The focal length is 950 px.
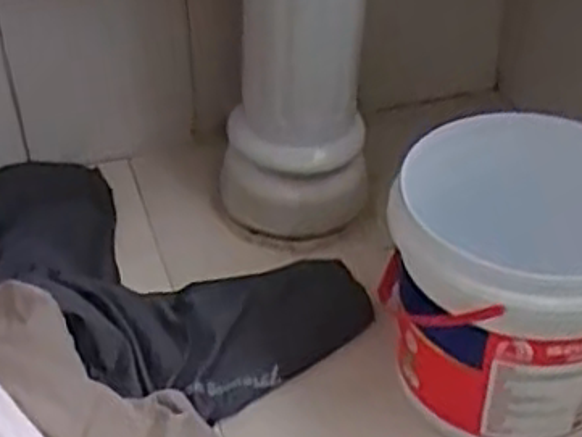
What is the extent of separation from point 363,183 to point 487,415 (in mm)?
383

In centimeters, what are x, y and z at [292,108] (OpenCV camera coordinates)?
(0.2, -13.6, 117.2)

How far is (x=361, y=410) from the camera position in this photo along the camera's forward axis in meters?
1.037

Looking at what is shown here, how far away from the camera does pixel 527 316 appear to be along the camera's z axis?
2.751ft

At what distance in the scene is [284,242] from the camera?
1.257 metres

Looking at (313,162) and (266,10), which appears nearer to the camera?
(266,10)

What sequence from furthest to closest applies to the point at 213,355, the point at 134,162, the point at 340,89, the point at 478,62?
1. the point at 478,62
2. the point at 134,162
3. the point at 340,89
4. the point at 213,355

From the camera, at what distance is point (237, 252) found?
127.7 centimetres

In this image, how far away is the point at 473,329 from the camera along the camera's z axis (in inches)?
35.37

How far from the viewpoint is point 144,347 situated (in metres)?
1.051

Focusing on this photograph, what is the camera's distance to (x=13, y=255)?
1166 millimetres

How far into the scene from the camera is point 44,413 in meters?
0.907

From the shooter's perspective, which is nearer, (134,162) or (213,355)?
(213,355)

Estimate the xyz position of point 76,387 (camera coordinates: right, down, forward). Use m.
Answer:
(-0.215, 0.169, 0.945)

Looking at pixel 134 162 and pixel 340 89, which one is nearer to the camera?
pixel 340 89

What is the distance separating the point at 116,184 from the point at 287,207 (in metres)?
0.235

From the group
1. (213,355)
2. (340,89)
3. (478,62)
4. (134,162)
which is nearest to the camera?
(213,355)

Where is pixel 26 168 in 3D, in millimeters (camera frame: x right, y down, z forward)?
(-379, -71, 1339)

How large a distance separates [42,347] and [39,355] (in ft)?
0.043

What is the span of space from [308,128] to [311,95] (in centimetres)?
4.3

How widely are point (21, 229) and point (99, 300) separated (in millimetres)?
242

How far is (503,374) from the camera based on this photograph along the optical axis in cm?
90.6

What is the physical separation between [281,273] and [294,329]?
0.100 m
